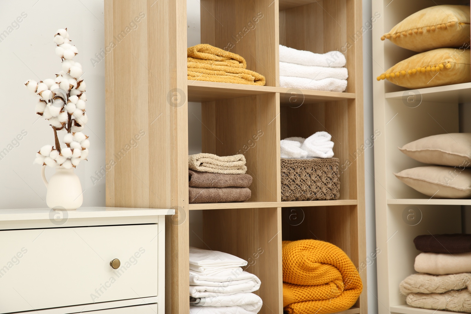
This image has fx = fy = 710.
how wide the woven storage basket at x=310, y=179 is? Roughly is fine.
Looks like 0.2 metres.

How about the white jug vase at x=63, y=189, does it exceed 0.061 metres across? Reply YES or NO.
YES

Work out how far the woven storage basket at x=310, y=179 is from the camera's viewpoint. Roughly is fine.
About 2.8 metres.

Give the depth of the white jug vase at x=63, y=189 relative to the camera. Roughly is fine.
It's roughly 2.4 metres from the lens.

